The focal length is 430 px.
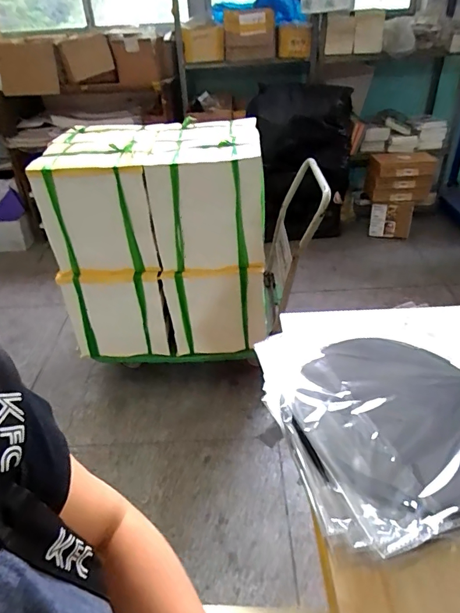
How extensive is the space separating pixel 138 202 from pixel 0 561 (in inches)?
50.71

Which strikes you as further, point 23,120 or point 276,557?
point 23,120

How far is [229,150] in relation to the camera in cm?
133.8

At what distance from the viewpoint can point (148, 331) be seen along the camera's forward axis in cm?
166.1

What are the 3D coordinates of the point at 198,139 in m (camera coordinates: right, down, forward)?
(-0.112, -0.591, 1.506)

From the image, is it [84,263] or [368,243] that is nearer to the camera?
[84,263]

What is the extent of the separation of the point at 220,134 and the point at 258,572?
4.658ft

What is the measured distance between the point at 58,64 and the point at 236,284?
6.061 feet

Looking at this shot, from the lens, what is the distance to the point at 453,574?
469mm

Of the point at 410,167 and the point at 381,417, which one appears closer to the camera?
the point at 381,417

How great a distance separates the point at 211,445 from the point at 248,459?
151mm

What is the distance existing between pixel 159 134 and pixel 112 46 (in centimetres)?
109.0

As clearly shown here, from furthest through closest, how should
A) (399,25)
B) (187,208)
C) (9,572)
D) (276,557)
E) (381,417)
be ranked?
(399,25), (187,208), (276,557), (381,417), (9,572)

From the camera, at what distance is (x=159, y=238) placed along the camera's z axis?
1469mm

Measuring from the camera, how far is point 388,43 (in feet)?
7.430

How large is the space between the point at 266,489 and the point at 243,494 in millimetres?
83

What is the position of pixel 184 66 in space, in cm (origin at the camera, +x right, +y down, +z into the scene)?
(-25.7, -134.9, 239.8)

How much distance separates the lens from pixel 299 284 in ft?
7.832

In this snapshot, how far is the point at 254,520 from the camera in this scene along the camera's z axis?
4.411ft

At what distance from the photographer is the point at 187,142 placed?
1.481 metres

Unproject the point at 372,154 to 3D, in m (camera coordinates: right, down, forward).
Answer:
(0.856, -0.909, 2.557)

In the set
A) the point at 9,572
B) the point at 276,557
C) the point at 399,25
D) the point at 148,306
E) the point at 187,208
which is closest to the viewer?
the point at 9,572

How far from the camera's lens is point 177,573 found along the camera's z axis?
0.378 metres
